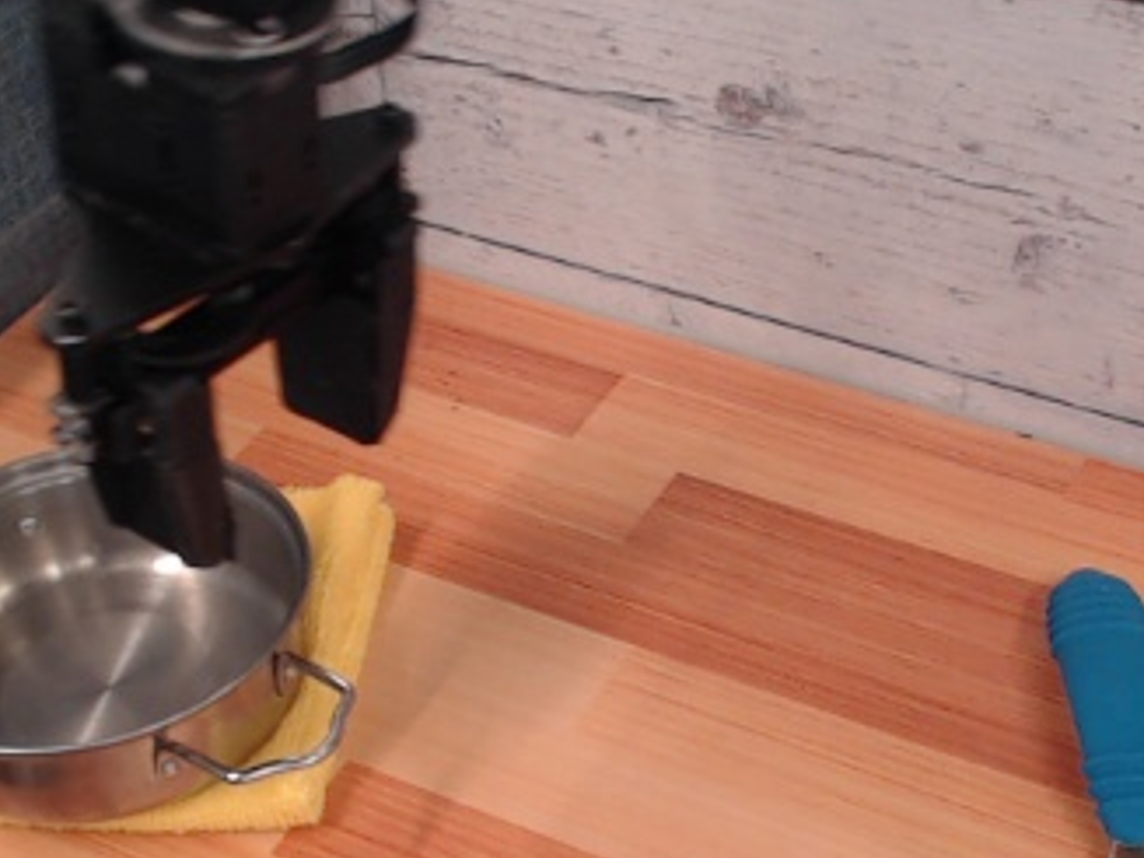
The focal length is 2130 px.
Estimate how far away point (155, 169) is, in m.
0.398
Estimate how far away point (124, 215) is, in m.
0.407
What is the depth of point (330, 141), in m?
0.433
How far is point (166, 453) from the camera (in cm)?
40.4
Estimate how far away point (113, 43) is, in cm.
38.4
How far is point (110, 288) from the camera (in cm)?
39.0
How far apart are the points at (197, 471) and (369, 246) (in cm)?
6.3
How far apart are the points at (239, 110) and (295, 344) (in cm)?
9.2
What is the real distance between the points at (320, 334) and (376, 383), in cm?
1.6
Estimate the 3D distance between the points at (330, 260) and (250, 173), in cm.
4.8
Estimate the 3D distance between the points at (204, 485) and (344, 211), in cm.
6.8
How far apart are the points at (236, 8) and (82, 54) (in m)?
0.038
